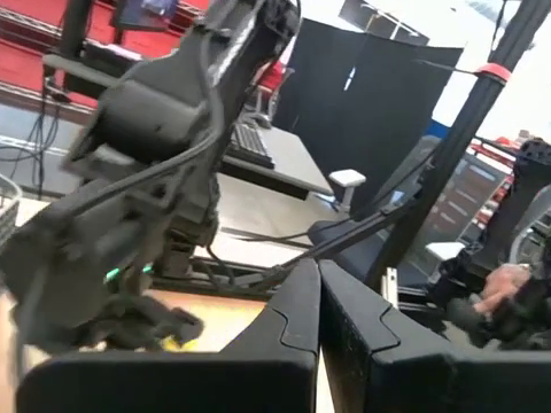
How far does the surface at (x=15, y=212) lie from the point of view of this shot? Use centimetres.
About 37.1 centimetres.
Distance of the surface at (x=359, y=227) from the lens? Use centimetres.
About 59.8 centimetres.
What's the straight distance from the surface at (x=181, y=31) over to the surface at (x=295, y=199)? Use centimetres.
About 148.6 centimetres.
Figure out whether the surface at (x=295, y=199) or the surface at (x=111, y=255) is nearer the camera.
The surface at (x=111, y=255).
